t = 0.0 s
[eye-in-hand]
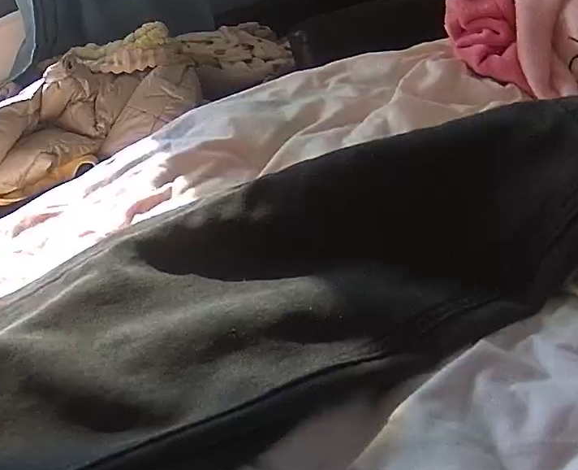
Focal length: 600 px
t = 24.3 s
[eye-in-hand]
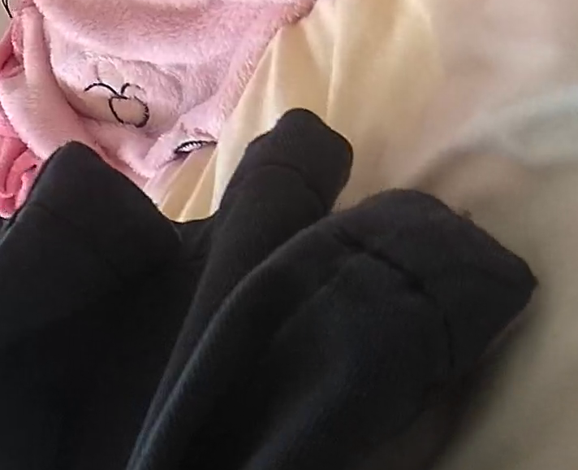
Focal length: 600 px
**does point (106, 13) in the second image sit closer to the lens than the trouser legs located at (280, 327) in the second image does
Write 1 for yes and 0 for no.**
0

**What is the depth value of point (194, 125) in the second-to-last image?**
roughly 674 mm

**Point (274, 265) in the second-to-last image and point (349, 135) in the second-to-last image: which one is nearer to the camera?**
point (274, 265) in the second-to-last image

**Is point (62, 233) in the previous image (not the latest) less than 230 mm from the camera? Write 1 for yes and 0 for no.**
0

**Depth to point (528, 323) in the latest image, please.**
roughly 102 mm

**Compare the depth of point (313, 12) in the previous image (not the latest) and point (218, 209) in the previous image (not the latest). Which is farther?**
point (313, 12) in the previous image (not the latest)

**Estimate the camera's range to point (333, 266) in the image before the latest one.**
roughly 362 mm

